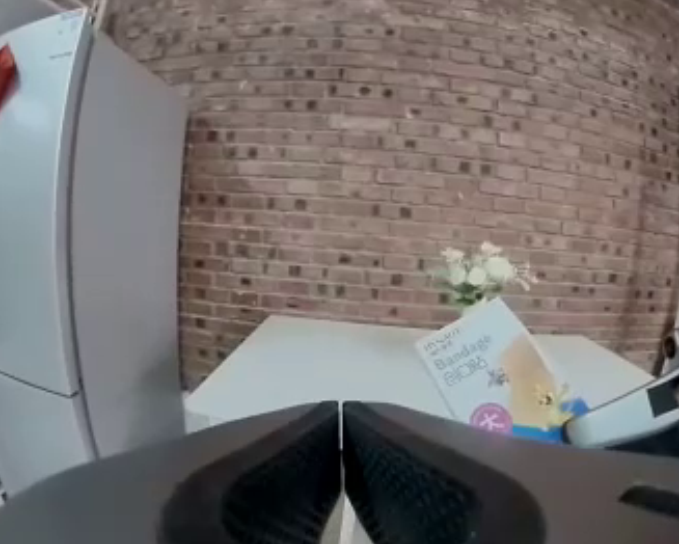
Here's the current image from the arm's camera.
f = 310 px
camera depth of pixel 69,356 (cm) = 56.2
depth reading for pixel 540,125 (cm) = 97.2
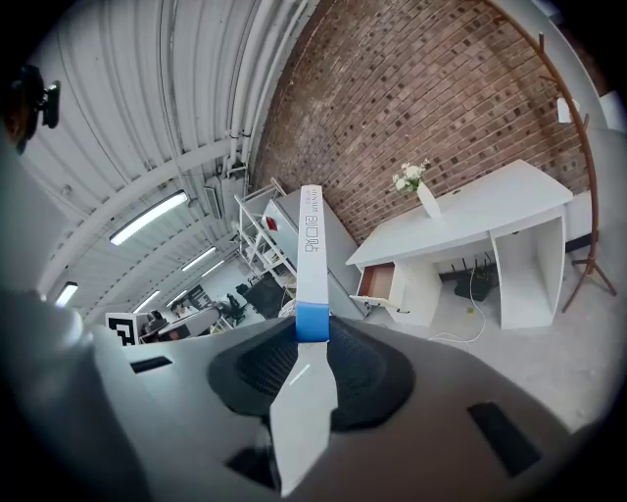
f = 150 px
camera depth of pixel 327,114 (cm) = 101.5
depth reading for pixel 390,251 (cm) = 75.2
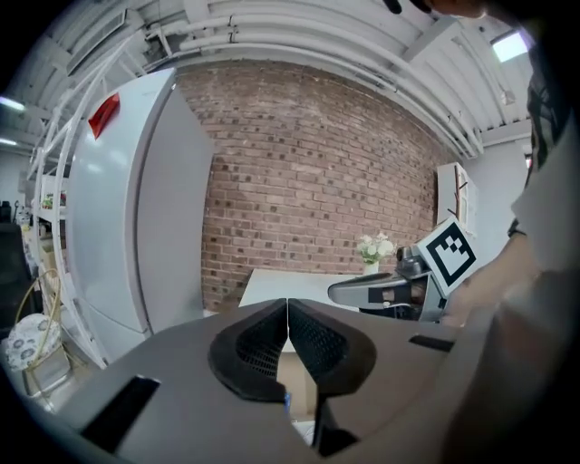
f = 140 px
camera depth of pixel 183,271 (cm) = 57.1
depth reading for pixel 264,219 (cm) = 86.8
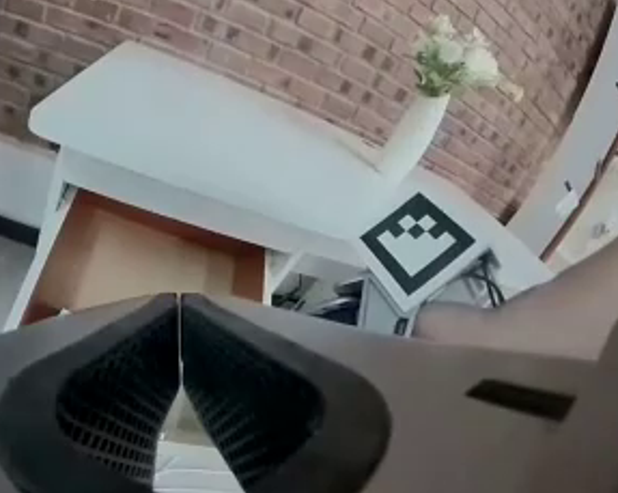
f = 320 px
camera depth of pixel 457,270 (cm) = 21.0
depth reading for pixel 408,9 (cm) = 81.8
